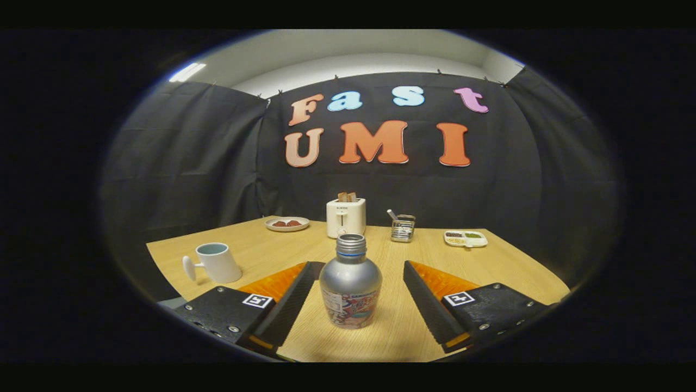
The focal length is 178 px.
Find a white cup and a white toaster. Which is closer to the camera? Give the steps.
White cup: at (217, 262), depth ≈ 25.0 cm
White toaster: at (345, 217), depth ≈ 66.1 cm
Depths: 25.0 < 66.1
Answer: white cup
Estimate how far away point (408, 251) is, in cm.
51.5
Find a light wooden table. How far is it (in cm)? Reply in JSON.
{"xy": [261, 256], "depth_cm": 44.5}
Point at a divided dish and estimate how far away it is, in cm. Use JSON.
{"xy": [465, 239], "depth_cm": 55.0}
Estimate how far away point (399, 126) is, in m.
0.863
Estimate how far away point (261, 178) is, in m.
1.161
